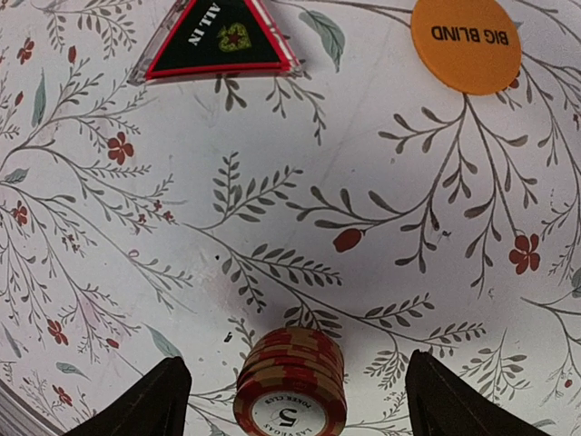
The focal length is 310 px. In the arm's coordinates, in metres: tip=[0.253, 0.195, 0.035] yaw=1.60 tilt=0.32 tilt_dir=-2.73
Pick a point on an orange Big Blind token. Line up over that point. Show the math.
Orange Big Blind token: pixel (467, 41)
Where the gripper would land: (296, 374)
Offset right in the picture ≈ 0.065 m
Offset up in the picture ≈ 0.116 m
Picture right, in the arm's axes = (cos(yaw), sin(yaw)) = (cos(1.60), sin(1.60)) = (-0.029, 1.000)
Picture up, in the arm's axes = (-sin(yaw), cos(yaw)) = (-1.000, -0.029)
Move = offset right × picture right + offset up × picture up = 0.065 × (-0.029, 1.000) + 0.116 × (-1.000, -0.029) = (-0.118, 0.062) m
New position = tip + move = (0.253, 0.195) + (-0.118, 0.062) = (0.135, 0.257) m
Distance to move = √((-0.118)² + 0.062²) = 0.133 m
Lined up already (within 0.02 m)? 0.133 ≥ 0.02, so no
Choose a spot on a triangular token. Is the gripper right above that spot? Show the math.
Triangular token: pixel (209, 36)
Where the gripper would land: (296, 374)
Offset right in the picture ≈ -0.034 m
Offset up in the picture ≈ 0.119 m
Picture right, in the arm's axes = (cos(yaw), sin(yaw)) = (cos(1.60), sin(1.60)) = (-0.029, 1.000)
Picture up, in the arm's axes = (-sin(yaw), cos(yaw)) = (-1.000, -0.029)
Move = offset right × picture right + offset up × picture up = -0.034 × (-0.029, 1.000) + 0.119 × (-1.000, -0.029) = (-0.118, -0.037) m
New position = tip + move = (0.253, 0.195) + (-0.118, -0.037) = (0.135, 0.158) m
Distance to move = √((-0.118)² + (-0.037)²) = 0.124 m
Lined up (within 0.02 m)? 0.124 ≥ 0.02, so no
